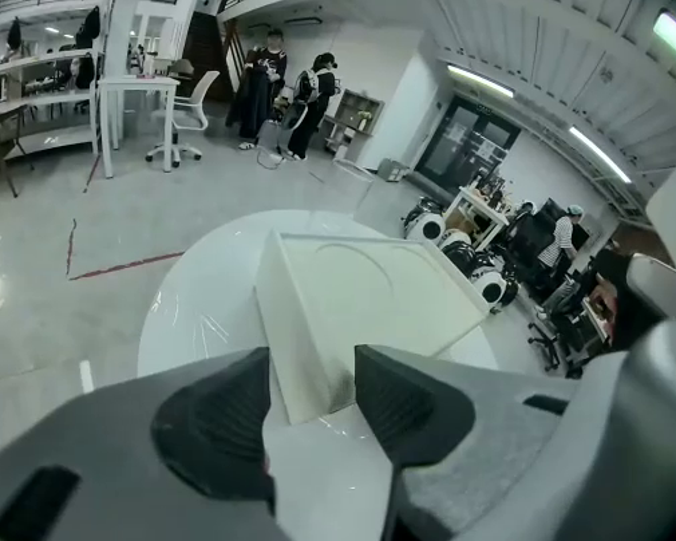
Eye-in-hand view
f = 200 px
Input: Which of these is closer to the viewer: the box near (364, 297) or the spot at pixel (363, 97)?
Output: The box near (364, 297).
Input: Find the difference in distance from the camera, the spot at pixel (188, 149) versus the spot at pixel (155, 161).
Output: ~21 centimetres.
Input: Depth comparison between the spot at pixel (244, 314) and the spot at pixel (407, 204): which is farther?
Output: The spot at pixel (407, 204).
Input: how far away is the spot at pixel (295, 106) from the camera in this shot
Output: ~217 centimetres.
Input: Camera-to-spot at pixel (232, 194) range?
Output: ~145 centimetres.
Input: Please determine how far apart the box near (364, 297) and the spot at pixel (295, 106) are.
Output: ~304 centimetres.
